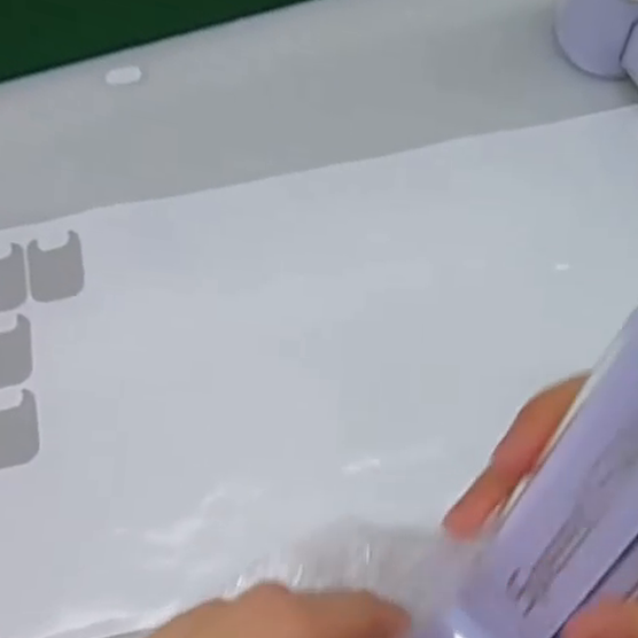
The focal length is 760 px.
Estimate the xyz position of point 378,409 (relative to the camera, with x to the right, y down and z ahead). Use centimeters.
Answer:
(3.2, 4.7, 38.9)

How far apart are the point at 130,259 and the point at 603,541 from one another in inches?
10.69

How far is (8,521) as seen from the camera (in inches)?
13.75

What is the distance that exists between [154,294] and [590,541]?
0.255 metres

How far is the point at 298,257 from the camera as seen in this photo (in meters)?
0.390

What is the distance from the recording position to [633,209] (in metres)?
0.364

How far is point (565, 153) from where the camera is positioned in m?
0.378

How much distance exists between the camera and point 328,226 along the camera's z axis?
39.1 centimetres

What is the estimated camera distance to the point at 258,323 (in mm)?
387

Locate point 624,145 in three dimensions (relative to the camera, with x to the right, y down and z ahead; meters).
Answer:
(0.155, -0.088, 0.370)

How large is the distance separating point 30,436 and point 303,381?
121mm

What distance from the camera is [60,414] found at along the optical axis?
36.4cm

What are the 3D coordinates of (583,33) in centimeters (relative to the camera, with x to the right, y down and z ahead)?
(13.5, -14.4, 37.9)

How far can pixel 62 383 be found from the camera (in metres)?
0.367

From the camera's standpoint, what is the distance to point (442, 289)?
0.391 m
